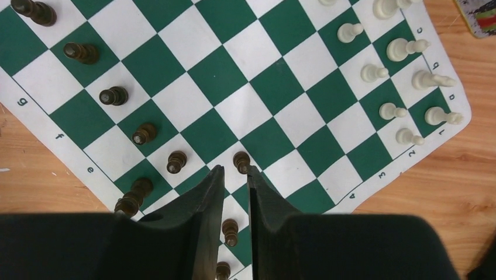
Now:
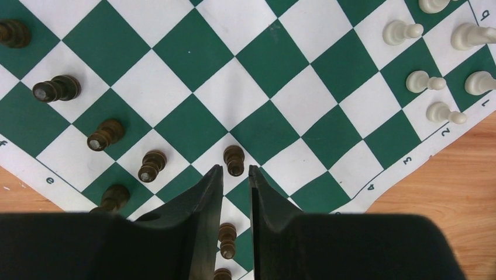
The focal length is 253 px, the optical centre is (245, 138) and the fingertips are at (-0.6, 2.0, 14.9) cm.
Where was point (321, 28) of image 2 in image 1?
[314, 66]
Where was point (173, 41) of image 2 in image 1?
[203, 67]
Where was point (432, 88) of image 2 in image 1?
[397, 116]
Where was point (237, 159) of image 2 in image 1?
[245, 161]
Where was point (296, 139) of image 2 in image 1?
[292, 150]
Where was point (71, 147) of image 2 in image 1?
[112, 143]
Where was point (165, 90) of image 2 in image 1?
[192, 104]
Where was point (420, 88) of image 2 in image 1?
[390, 116]
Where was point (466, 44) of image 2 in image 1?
[422, 85]
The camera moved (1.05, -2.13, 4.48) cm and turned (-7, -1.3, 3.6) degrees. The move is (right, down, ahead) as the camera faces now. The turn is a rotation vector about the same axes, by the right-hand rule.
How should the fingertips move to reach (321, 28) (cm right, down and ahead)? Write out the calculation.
Match in image 1: (314, 66)
Lens distortion: small
With the camera's turn undone = (314, 66) rotated by (7, 1.3, -3.6) degrees = (318, 26)
Shift in x = 318 − 321 = -3 px, too small to triangulate
Depth by eye ≈ 16.7 cm
Right of the camera = (x − centre x) × depth / focal length = (321 − 245) × 16.7 / 253 = 5.0 cm
Down from the camera = (y − centre y) × depth / focal length = (28 − 138) × 16.7 / 253 = -7.3 cm
From the fingertips = (right, down, depth) − fingertips = (5.0, -7.3, 16.7) − (-0.6, 2.0, 14.9) = (5.6, -9.3, 1.8) cm
Between the fingers? no
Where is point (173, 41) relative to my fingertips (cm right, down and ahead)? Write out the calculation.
Match in image 1: (203, 67)
Lens distortion: small
With the camera's turn undone = (203, 67) rotated by (7, 1.3, -3.6) degrees = (202, 35)
Shift in x = 202 − 173 = 29 px
Pixels from centre = 202 − 245 = -43 px
Depth = (focal length × move right − pixels from centre × move ahead) / shift = (253 × 1.05 − (-43) × 4.48) / 29 = (265.65 − (-192.64)) / 29 = 458.29 / 29 = 15.8 cm
Right of the camera = (x − centre x) × depth / focal length = (173 − 245) × 15.8 / 253 = -4.5 cm
Down from the camera = (y − centre y) × depth / focal length = (41 − 138) × 15.8 / 253 = -6.1 cm
From the fingertips = (right, down, depth) − fingertips = (-4.5, -6.1, 15.8) − (-0.6, 2.0, 14.9) = (-3.9, -8.1, 0.9) cm
Between the fingers? no
